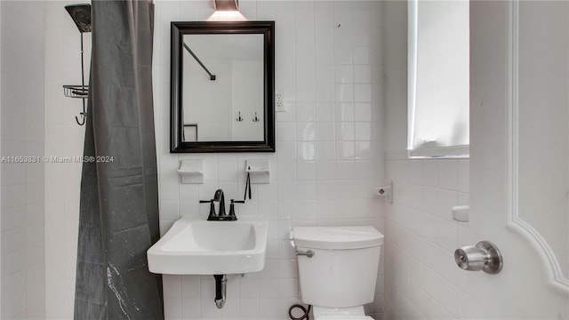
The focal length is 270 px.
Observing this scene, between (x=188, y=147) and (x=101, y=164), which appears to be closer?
(x=101, y=164)

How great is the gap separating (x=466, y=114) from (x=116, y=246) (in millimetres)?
1371

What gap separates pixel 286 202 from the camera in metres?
1.50

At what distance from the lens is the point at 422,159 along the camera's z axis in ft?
3.63

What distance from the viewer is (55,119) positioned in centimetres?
147

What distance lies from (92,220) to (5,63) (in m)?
0.94

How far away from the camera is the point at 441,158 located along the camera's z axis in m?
0.98

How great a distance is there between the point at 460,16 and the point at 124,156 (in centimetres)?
135

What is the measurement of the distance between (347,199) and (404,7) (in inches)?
39.3

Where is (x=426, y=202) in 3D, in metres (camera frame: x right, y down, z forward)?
(0.57, 0.17, 1.08)

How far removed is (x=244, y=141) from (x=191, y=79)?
0.45m

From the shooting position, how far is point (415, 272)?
1170mm

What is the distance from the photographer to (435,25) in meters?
1.03

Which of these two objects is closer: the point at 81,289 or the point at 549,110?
the point at 549,110

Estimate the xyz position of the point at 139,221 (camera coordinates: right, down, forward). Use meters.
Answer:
(-0.63, 0.27, 1.17)

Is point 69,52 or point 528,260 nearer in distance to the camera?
point 528,260

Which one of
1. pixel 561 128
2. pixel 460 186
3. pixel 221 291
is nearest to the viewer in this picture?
pixel 561 128

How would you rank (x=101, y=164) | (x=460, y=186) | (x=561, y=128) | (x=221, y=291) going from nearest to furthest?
(x=561, y=128)
(x=460, y=186)
(x=101, y=164)
(x=221, y=291)

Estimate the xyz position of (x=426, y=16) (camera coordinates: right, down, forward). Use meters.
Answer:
(0.58, -0.58, 1.09)

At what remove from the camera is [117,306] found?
108cm

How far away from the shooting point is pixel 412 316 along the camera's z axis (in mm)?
1192

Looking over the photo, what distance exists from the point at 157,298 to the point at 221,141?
2.71 ft

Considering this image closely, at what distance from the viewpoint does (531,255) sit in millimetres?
395
